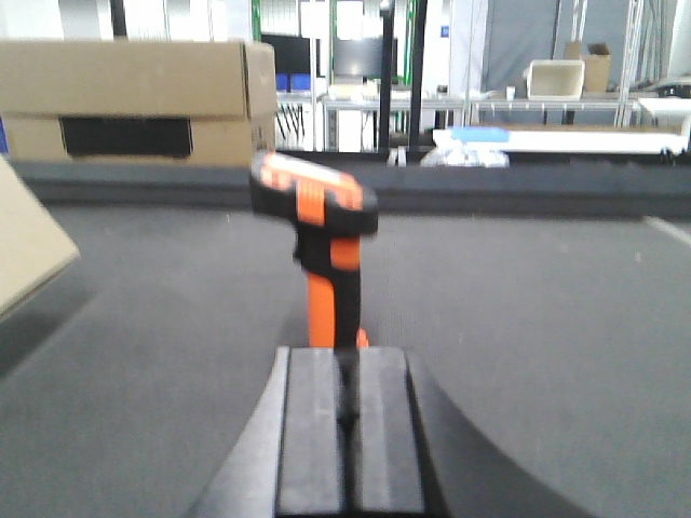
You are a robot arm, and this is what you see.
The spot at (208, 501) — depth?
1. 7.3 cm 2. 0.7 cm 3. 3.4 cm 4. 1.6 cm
1
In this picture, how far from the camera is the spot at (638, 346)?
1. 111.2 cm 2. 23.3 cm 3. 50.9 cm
3
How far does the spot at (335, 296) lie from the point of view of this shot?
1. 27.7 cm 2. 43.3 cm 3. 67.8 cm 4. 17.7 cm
2
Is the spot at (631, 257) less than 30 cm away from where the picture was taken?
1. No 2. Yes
1
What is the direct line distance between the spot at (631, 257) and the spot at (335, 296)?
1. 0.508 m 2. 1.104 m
1
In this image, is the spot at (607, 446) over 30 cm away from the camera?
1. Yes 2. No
1
